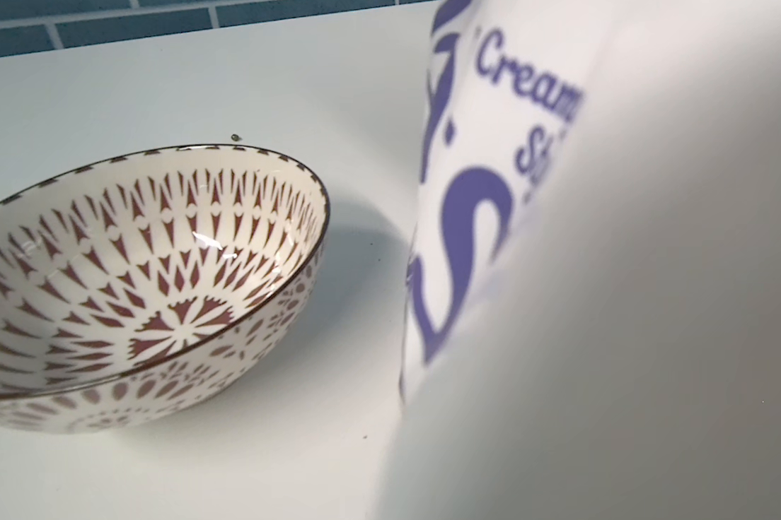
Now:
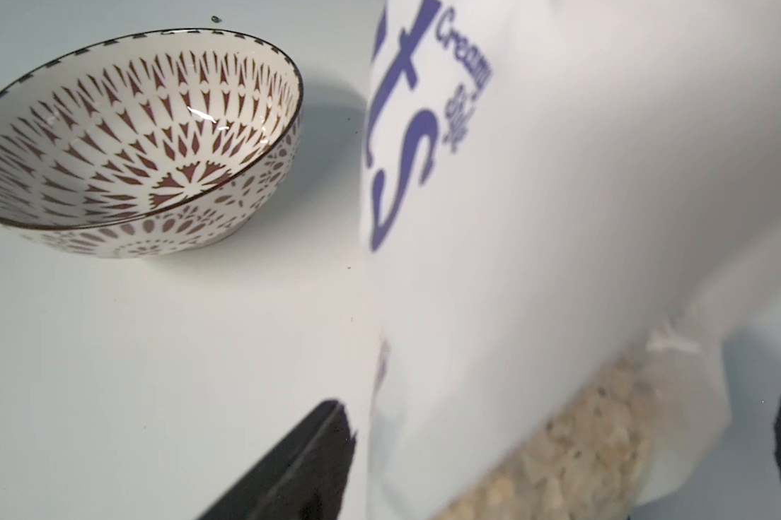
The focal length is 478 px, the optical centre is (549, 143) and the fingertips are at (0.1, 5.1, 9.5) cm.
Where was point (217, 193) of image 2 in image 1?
[215, 343]
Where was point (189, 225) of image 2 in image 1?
[172, 387]
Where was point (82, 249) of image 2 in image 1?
[26, 425]
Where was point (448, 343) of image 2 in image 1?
out of view
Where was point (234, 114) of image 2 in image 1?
[245, 239]
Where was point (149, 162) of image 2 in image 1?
[137, 299]
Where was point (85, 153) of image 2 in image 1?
[63, 289]
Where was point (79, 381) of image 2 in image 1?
out of view
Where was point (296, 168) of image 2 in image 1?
[309, 307]
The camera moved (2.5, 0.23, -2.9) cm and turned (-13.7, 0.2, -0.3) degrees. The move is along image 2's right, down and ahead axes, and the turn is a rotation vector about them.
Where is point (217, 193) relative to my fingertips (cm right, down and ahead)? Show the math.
Match in image 1: (215, 343)
Lens distortion: small, but non-square pixels can throw off triangulation
Depth ≈ 17.6 cm
Right of the camera ≈ -12.3 cm
Down from the camera ≈ 1.7 cm
From the fingertips = (right, down, depth) - fingertips = (-12.3, 1.7, 17.6) - (0.1, 5.1, 9.5) = (-12.4, -3.4, 8.1) cm
Between the fingers? no
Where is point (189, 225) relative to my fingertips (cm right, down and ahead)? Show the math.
Match in image 1: (172, 387)
Lens distortion: small, but non-square pixels can throw off triangulation
Depth ≈ 17.9 cm
Right of the camera ≈ -13.6 cm
Down from the camera ≈ 2.9 cm
From the fingertips = (right, down, depth) - fingertips = (-13.6, 2.9, 17.9) - (0.1, 5.1, 9.5) = (-13.7, -2.2, 8.4) cm
Between the fingers? no
